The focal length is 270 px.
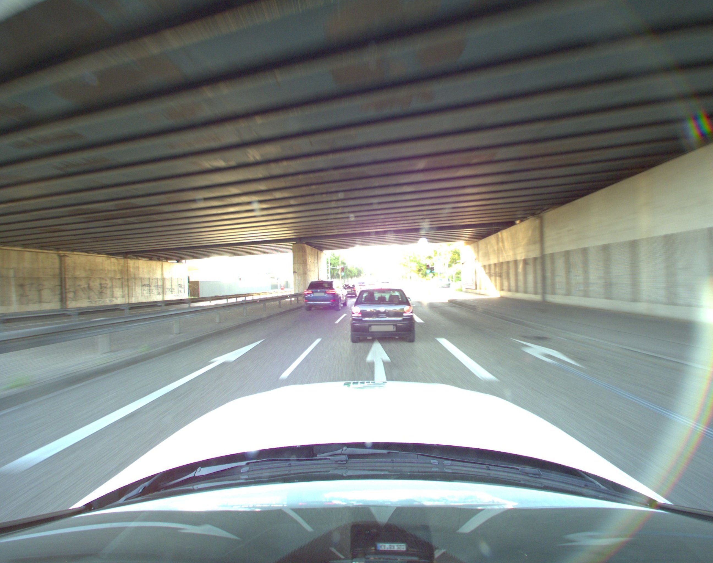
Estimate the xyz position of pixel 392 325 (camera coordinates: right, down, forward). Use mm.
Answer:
(714, 1025, 6125)

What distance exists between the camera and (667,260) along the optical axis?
766cm

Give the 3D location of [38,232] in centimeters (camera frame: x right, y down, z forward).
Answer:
(-1906, -274, 1575)

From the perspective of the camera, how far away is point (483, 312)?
40.7 ft

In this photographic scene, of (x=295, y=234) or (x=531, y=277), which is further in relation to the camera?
(x=295, y=234)

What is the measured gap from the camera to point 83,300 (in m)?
23.3

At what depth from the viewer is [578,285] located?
444 inches

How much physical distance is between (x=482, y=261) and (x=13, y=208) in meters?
27.1

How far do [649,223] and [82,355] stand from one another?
1514 cm

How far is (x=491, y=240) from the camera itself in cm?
2038

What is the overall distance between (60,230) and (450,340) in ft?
71.7

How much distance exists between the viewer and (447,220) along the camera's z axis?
16.8 metres

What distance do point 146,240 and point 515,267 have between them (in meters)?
26.0

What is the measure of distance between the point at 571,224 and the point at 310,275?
18508mm

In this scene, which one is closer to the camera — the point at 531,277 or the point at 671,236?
the point at 671,236

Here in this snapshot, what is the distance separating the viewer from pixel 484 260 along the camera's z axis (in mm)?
21910

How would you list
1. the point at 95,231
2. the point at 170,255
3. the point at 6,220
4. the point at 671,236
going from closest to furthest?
the point at 671,236 → the point at 6,220 → the point at 95,231 → the point at 170,255

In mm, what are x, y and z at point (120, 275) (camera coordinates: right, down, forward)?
(-24064, -402, 26634)

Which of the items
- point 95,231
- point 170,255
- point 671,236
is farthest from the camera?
point 170,255

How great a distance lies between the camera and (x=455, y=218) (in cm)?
1697

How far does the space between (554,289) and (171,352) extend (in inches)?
602

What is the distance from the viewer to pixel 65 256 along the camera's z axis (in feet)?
71.5

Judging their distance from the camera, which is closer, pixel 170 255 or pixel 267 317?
pixel 267 317
